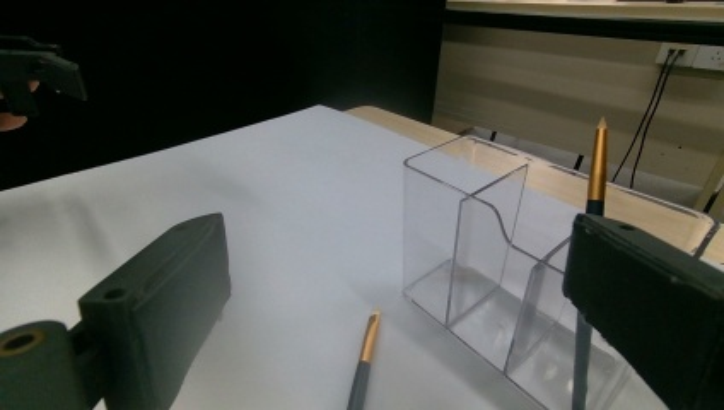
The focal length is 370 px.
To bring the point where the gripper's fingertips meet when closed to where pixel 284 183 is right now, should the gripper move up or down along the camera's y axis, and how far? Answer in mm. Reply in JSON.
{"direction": "up", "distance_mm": 28}

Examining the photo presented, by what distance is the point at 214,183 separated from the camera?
0.399m

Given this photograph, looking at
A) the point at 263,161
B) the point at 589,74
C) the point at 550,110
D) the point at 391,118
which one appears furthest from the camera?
the point at 550,110

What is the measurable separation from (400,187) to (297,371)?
0.720 ft

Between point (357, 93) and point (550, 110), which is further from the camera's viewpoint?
point (550, 110)

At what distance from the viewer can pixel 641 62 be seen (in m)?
1.121

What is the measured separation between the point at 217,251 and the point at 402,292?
197mm

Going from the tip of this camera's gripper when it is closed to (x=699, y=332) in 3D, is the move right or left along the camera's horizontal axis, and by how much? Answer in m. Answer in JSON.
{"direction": "right", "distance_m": 0.042}

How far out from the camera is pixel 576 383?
162mm

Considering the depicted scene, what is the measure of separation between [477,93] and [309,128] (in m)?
1.284

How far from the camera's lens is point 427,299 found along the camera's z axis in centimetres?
23.4

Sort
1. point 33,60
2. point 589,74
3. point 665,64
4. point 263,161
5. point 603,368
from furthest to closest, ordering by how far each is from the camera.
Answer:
point 589,74, point 665,64, point 263,161, point 33,60, point 603,368

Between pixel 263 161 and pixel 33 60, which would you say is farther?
pixel 263 161

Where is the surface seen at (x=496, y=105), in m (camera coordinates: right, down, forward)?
(0.568, -0.417, 1.559)

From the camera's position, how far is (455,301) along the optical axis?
0.212m

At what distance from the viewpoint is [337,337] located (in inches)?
8.99

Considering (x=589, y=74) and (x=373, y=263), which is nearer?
(x=373, y=263)

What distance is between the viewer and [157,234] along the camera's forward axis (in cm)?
32.5

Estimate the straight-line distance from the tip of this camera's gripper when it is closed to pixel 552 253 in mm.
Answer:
95

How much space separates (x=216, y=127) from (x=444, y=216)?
808 millimetres

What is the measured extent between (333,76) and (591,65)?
2.853 ft

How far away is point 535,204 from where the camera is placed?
0.706 feet

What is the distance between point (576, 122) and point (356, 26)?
2.861ft

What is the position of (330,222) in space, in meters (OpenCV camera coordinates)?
(-0.027, 0.017, 0.332)

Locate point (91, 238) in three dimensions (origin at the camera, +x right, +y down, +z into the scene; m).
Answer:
(-0.238, 0.030, 0.324)

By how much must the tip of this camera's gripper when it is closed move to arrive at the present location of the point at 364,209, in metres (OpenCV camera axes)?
(-0.006, -0.002, 0.235)

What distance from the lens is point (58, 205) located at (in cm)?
37.3
